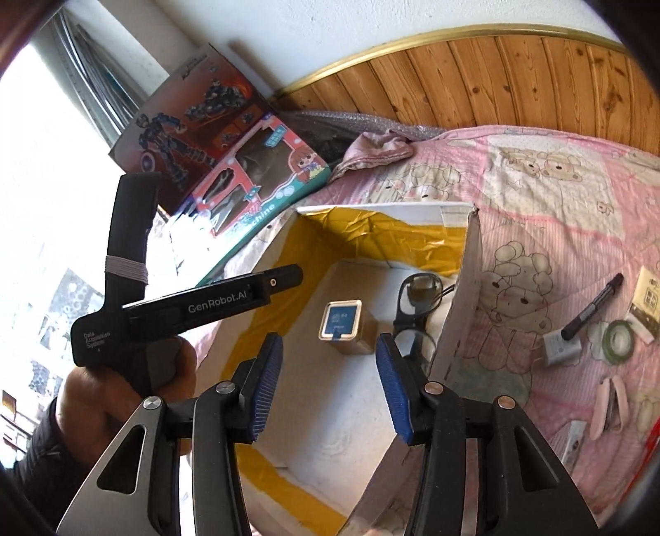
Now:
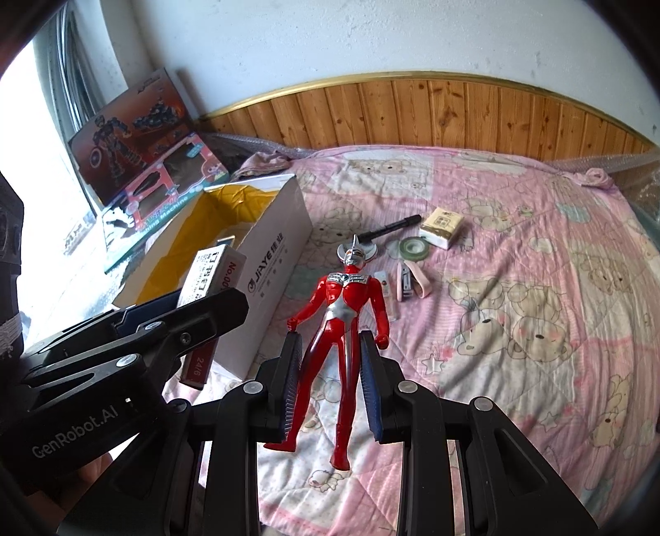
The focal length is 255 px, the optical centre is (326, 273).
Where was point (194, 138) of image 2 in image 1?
[272, 120]
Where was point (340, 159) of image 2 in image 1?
[486, 146]
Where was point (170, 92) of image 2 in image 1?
[227, 70]
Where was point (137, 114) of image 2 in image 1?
[188, 103]
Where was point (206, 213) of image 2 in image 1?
[306, 243]
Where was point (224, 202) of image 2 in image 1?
[333, 230]
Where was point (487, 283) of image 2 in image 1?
out of view
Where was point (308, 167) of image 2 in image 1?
[443, 155]
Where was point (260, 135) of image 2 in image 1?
[363, 109]
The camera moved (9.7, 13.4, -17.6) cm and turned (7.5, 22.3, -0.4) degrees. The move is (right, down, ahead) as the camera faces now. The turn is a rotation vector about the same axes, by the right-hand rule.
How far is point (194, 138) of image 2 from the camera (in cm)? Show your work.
In image 1: (272, 120)
Lens distortion: too large to triangulate
Estimated depth ≈ 68.5 cm
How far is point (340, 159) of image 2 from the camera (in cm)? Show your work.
In image 1: (486, 146)
Lens distortion: too large to triangulate
Estimated depth ≈ 66.1 cm
